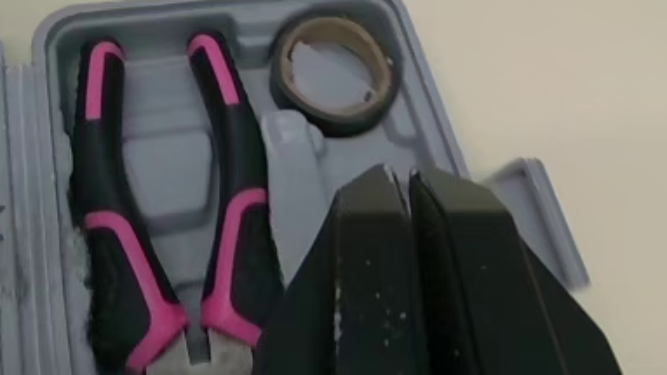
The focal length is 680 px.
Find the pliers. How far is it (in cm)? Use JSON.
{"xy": [136, 316], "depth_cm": 16.4}
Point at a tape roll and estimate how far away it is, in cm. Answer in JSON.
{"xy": [342, 121], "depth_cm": 21.0}
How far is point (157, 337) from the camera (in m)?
0.16
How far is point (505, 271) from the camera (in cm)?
6.8
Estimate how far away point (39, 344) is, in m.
0.16
